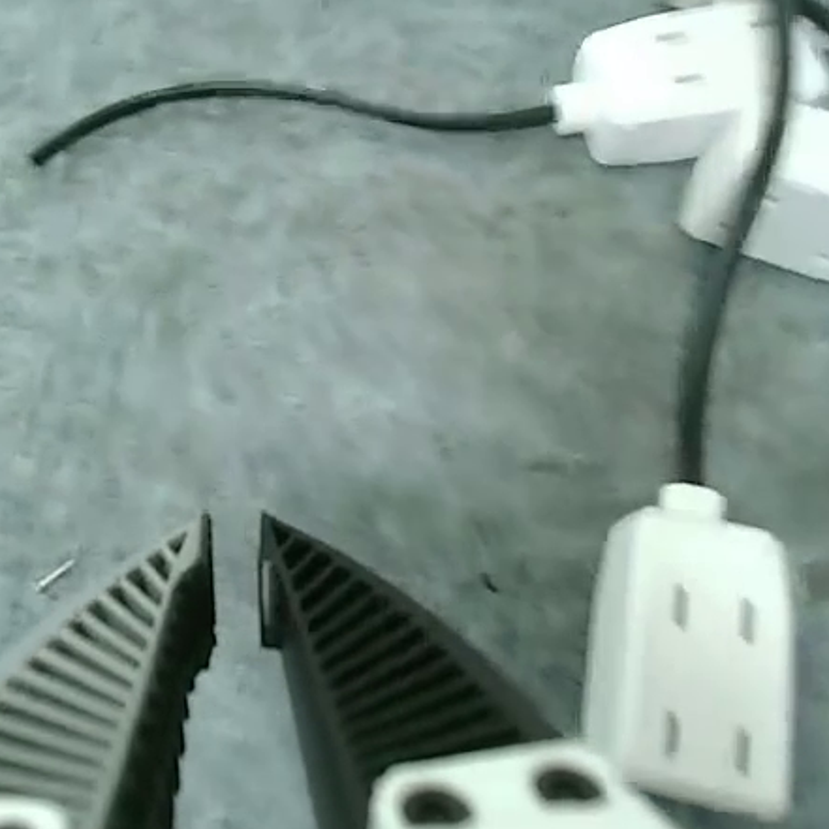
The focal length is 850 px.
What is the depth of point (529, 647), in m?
0.17
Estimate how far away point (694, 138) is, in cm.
19.5
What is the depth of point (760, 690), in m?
0.15
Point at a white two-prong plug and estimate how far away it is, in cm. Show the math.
Location: (688, 702)
Edges: (684, 799), (698, 488)
Apparent size = √((698 − 684)² + (799 − 488)²) = 311 px
Physical size ≈ 5.5 cm
Depth = focal length × physical size ÷ apparent size = 850 × 5.5 ÷ 311 = 15.0 cm
